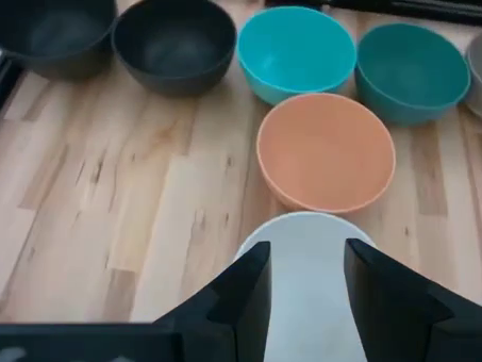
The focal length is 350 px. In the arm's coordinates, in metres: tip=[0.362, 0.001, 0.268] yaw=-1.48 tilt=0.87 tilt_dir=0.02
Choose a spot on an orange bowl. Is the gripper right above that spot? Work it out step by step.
Orange bowl: pixel (325, 138)
Going straight down, the gripper lands at: (262, 347)
Offset right in the image ~ 0.073 m
Offset up in the image ~ 0.239 m
Image right, in the arm's axes = (cos(yaw), sin(yaw)) = (cos(-1.48), sin(-1.48)) = (0.091, -0.996)
Image up, in the arm's axes = (-sin(yaw), cos(yaw)) = (0.996, 0.091)
Move = offset right * image right + offset up * image up = 0.073 * (0.091, -0.996) + 0.239 * (0.996, 0.091) = (0.245, -0.051) m
Target = tip + move = (0.362, 0.001) + (0.245, -0.051) = (0.607, -0.050) m
Distance to move = sqrt(0.245**2 + (-0.051)**2) = 0.250 m
Lined up (within 0.02 m)? 0.250 >= 0.02, so no
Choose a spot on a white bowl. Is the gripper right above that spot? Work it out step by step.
White bowl: pixel (315, 351)
Going straight down, the gripper lands at: (262, 347)
Offset right in the image ~ 0.054 m
Offset up in the image ~ -0.004 m
Image right, in the arm's axes = (cos(yaw), sin(yaw)) = (cos(-1.48), sin(-1.48)) = (0.091, -0.996)
Image up, in the arm's axes = (-sin(yaw), cos(yaw)) = (0.996, 0.091)
Move = offset right * image right + offset up * image up = 0.054 * (0.091, -0.996) + (-0.004) * (0.996, 0.091) = (0.001, -0.054) m
Target = tip + move = (0.362, 0.001) + (0.001, -0.054) = (0.363, -0.053) m
Distance to move = sqrt(0.001**2 + (-0.054)**2) = 0.054 m
Lined up (within 0.02 m)? 0.054 >= 0.02, so no
